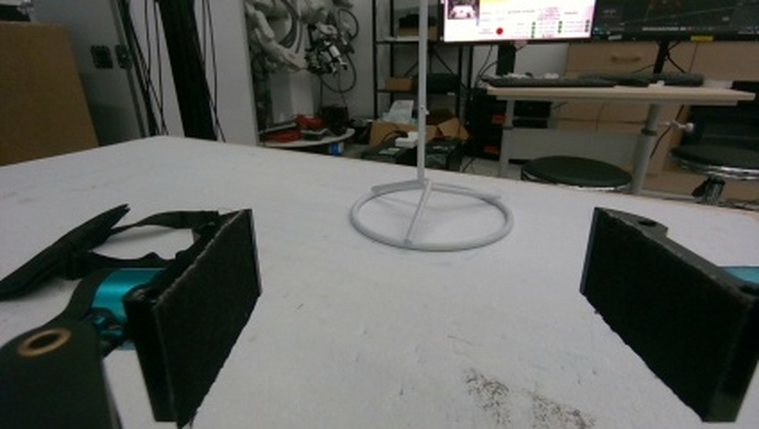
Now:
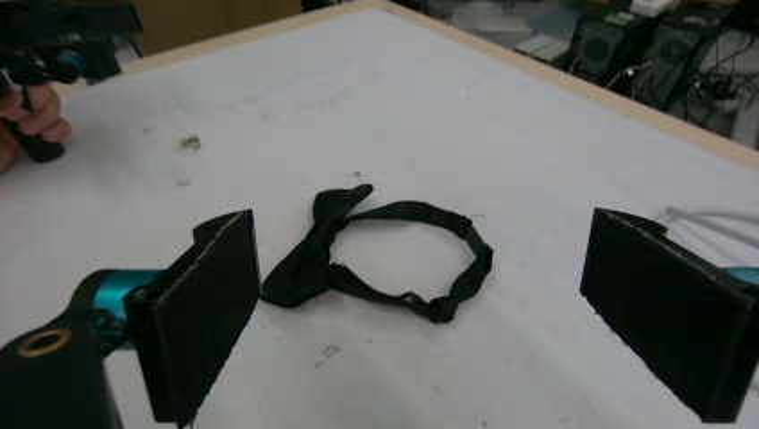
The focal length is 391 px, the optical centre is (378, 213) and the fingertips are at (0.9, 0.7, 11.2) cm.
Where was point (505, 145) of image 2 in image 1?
[261, 184]
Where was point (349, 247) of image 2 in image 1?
[107, 252]
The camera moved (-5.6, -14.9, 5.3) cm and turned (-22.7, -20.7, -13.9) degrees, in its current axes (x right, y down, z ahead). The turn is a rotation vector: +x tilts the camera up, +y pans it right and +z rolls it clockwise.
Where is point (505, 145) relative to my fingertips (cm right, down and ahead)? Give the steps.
Same point in image 1: (261, 184)
Lens distortion: small
With the camera's turn undone = (261, 184) rotated by (22.7, 20.7, 13.9) degrees = (432, 6)
Shift in y = 6 − 145 = -139 px
Pixels from centre = 6 − 213 = -207 px
Depth = (focal length × move down − pixels from centre × move ahead) / shift = (391 × (-14.9) − (-207) × 5.3) / (-139) = (-5825.9 − (-1097.1)) / (-139) = -4728.8 / (-139) = 34.0 cm
Right of the camera = (x − centre x) × depth / focal length = (505 − 378) × 34.0 / 391 = 11.0 cm
Down from the camera = (y − centre y) × depth / focal length = (145 − 213) × 34.0 / 391 = -5.9 cm
Offset = (right, down, depth) − fingertips = (11.0, -5.9, 34.0) − (0.9, 0.7, 11.2) = (10.1, -6.6, 22.8) cm
Would the fingertips close on that exact spot? no
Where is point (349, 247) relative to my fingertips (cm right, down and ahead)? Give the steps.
Same point in image 1: (107, 252)
Lens distortion: small
With the camera's turn undone = (107, 252) rotated by (22.7, 20.7, 13.9) degrees = (287, 54)
Shift in y = 54 − 247 = -193 px
Pixels from centre = 54 − 213 = -159 px
Depth = (focal length × move down − pixels from centre × move ahead) / shift = (391 × (-14.9) − (-159) × 5.3) / (-193) = (-5825.9 − (-842.7)) / (-193) = -4983.2 / (-193) = 25.8 cm
Right of the camera = (x − centre x) × depth / focal length = (349 − 378) × 25.8 / 391 = -1.9 cm
Down from the camera = (y − centre y) × depth / focal length = (247 − 213) × 25.8 / 391 = 2.2 cm
Offset = (right, down, depth) − fingertips = (-1.9, 2.2, 25.8) − (0.9, 0.7, 11.2) = (-2.8, 1.5, 14.6) cm
Would the fingertips close on that exact spot? no
